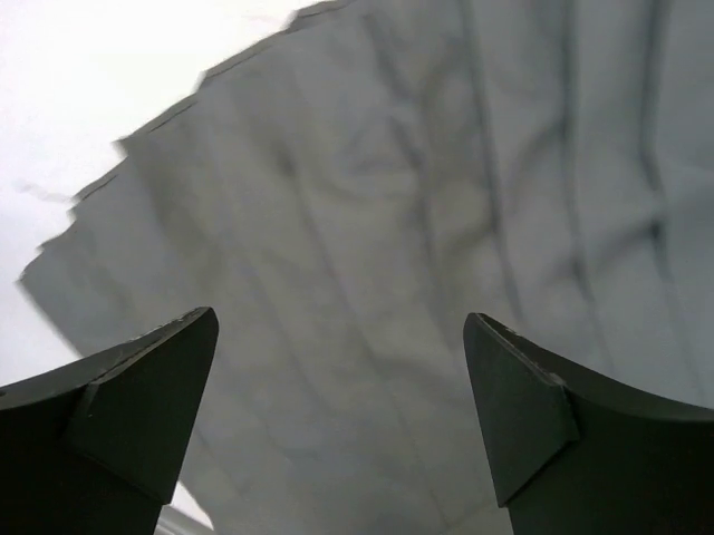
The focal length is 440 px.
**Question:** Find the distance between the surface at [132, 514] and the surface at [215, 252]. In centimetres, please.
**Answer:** 25.2 centimetres.

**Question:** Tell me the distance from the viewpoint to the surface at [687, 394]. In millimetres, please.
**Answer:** 247 millimetres.

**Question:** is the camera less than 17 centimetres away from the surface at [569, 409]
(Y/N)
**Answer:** Y.

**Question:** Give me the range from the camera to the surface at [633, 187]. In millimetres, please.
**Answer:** 267 millimetres.

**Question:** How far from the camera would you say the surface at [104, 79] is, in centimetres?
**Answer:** 38.7 centimetres.

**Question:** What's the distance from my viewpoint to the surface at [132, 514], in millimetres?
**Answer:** 95 millimetres.

